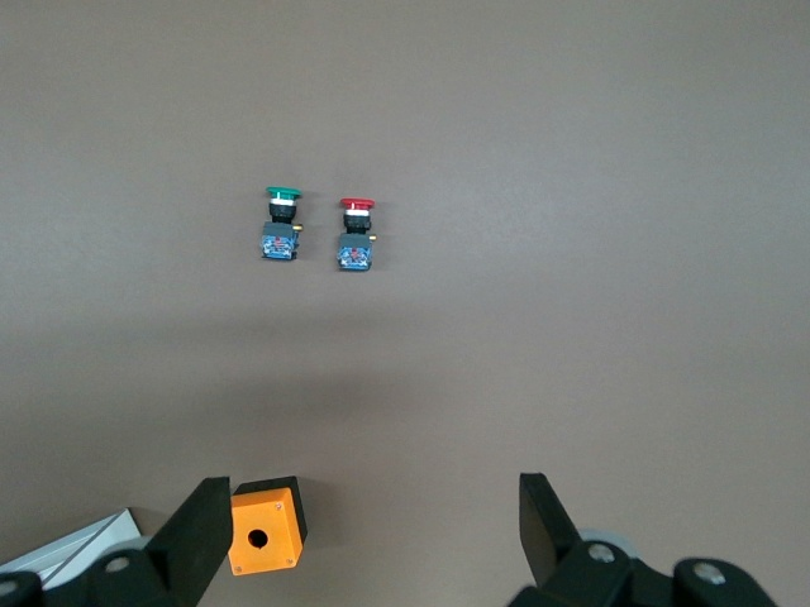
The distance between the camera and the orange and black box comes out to 0.534 meters.
